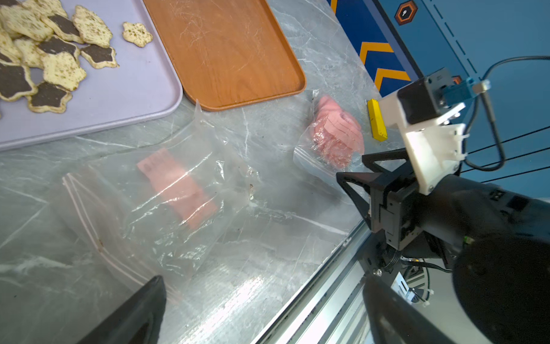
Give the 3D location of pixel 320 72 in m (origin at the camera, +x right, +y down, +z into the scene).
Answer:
(0.093, -0.193, 0.424)

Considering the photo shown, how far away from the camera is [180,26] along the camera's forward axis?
27.3 cm

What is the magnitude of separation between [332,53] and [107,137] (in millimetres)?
465

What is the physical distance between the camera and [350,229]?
0.331 meters

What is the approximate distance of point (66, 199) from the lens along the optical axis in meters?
0.164

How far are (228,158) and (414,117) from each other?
0.642 feet

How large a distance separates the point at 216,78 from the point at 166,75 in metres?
0.063

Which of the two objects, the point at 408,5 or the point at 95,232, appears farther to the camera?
the point at 408,5

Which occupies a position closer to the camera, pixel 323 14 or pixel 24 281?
pixel 24 281

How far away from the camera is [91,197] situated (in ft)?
0.567

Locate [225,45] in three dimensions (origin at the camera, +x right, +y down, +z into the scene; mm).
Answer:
(-76, -181, 305)

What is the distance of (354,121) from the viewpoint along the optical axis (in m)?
0.361

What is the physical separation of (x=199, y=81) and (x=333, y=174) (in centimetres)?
24.4

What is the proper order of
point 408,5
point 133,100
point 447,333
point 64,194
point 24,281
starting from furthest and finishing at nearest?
1. point 408,5
2. point 447,333
3. point 133,100
4. point 64,194
5. point 24,281

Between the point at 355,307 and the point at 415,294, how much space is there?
0.488 feet

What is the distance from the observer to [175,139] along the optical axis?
22.5cm

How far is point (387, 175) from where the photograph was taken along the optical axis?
0.704ft

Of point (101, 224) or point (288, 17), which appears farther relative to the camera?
point (288, 17)

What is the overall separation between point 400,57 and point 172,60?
549 millimetres

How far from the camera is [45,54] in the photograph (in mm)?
167

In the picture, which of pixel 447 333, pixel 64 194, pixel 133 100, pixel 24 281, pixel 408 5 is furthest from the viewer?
pixel 408 5

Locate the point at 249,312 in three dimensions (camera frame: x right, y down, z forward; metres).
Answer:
(-0.028, 0.139, 0.215)

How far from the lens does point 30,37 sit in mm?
166
